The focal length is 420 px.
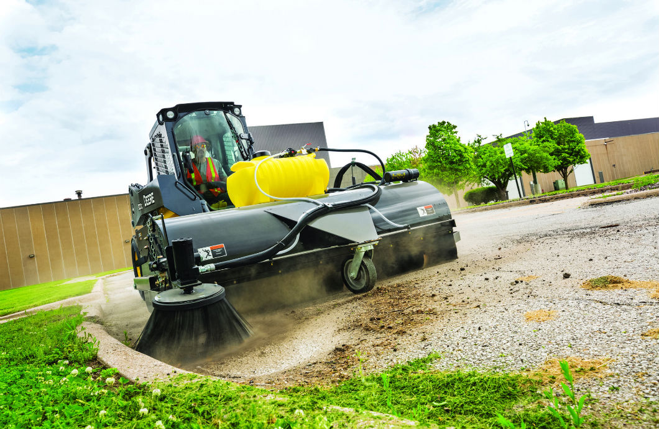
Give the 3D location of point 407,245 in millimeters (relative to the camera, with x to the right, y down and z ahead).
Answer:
(997, 393, 5352)

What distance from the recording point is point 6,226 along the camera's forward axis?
25.2m

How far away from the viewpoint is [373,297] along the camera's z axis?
4.36 metres

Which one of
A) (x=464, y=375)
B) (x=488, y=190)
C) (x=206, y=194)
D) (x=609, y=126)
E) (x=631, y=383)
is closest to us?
(x=631, y=383)

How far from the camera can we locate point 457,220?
16.0 metres

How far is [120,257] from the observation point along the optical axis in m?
27.4

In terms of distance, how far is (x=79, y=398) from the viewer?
2.12 m

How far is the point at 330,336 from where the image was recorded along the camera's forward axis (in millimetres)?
3297

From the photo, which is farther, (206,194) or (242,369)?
(206,194)

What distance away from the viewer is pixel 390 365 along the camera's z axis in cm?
238

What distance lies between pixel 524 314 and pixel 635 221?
4.79 m

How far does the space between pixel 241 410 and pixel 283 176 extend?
366cm

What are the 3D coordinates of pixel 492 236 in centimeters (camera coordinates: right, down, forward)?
(313, 42, 803)

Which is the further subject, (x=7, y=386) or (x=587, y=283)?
(x=587, y=283)

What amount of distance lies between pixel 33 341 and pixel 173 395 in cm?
269

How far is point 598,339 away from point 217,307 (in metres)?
2.48

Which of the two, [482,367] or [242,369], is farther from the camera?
[242,369]

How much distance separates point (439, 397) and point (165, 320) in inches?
83.1

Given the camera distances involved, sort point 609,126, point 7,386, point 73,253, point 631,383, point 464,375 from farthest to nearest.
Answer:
point 609,126 > point 73,253 > point 7,386 > point 464,375 > point 631,383

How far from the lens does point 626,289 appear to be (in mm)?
2963

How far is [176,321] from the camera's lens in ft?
10.1

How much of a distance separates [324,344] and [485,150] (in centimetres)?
3083

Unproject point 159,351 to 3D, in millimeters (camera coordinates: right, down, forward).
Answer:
(-1253, 1011, 3086)
